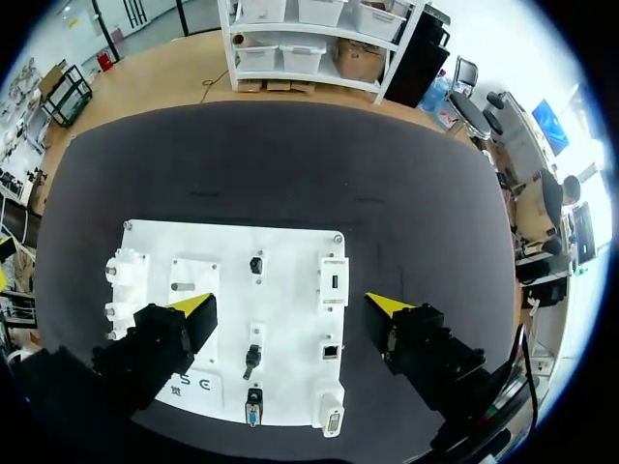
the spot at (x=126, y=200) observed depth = 9.0 in
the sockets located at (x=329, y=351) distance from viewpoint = 7.1 in
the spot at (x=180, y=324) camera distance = 2.4 in
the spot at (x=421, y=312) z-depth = 2.9 in
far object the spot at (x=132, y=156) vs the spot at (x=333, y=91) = The spot at (x=333, y=91)
